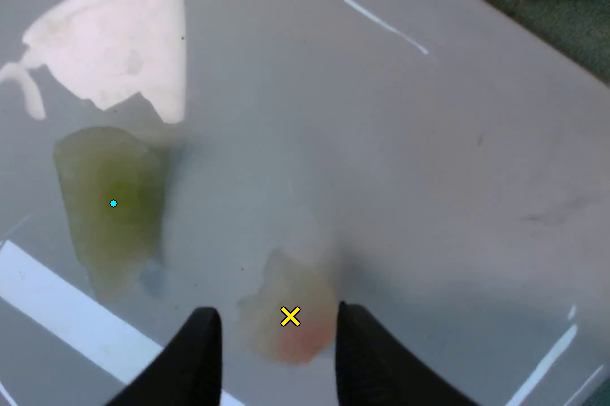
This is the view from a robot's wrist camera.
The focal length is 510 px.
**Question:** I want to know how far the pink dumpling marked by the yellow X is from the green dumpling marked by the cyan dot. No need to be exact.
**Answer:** 73 mm

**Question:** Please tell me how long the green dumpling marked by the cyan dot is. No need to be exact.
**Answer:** 55 mm

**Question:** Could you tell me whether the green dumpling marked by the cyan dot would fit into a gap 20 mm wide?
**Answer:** nope

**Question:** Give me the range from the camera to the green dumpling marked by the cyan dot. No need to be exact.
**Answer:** 178 mm

